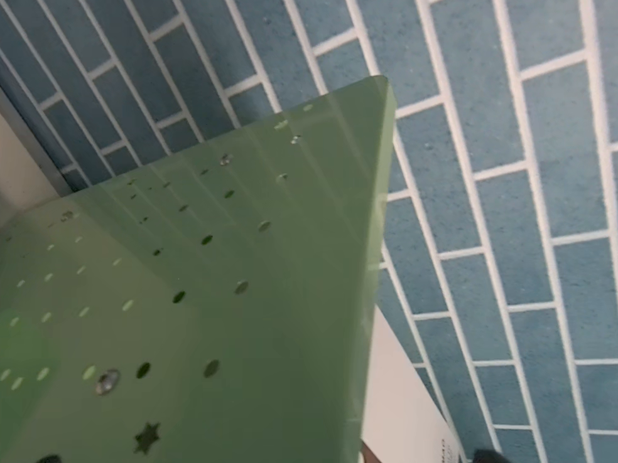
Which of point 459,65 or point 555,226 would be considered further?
point 555,226

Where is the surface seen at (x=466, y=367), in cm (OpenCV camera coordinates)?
(15.4, 12.8, 44.4)

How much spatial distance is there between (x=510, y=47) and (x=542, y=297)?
0.651ft

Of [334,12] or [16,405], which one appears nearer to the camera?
[16,405]

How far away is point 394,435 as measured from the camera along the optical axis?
23.4cm

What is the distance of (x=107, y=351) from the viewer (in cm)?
15.6

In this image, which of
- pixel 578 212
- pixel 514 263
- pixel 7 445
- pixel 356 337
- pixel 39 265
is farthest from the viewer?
pixel 514 263

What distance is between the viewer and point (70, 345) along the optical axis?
0.172 metres

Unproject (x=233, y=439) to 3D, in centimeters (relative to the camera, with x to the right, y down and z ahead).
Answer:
(-2.0, 4.9, 10.6)

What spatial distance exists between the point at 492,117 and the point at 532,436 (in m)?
0.338

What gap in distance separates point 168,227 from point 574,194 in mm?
282

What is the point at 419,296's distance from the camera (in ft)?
1.342

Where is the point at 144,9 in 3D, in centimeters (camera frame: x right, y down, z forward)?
(-13.5, -16.7, 32.6)

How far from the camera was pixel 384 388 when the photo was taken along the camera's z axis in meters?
0.239

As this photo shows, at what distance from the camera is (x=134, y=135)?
0.399m

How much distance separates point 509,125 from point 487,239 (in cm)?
9.2

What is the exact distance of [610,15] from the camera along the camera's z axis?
257 millimetres

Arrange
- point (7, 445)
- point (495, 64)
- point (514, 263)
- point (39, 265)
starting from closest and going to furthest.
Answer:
1. point (7, 445)
2. point (39, 265)
3. point (495, 64)
4. point (514, 263)

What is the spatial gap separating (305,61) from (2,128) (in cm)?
30.5

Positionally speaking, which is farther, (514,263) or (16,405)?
(514,263)

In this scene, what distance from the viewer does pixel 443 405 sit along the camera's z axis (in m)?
0.483

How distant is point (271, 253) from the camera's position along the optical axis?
15.5 centimetres

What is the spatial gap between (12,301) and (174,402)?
0.566ft
